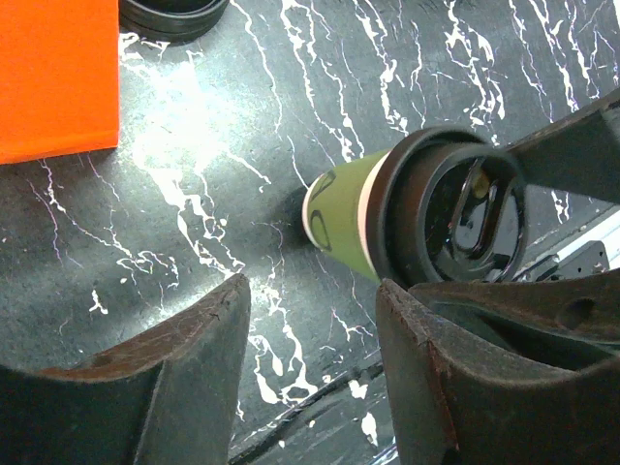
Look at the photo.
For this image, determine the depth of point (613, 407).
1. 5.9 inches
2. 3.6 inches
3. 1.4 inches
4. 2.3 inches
3. 1.4 inches
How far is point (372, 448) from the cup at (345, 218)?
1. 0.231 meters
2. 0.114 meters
1. 0.231 meters
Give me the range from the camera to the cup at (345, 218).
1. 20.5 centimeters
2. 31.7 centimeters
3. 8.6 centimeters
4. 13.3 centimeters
1. 20.5 centimeters
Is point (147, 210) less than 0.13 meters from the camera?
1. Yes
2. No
2. No
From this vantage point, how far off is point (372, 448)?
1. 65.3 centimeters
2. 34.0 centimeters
2. 34.0 centimeters
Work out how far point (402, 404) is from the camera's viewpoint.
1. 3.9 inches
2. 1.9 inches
1. 3.9 inches
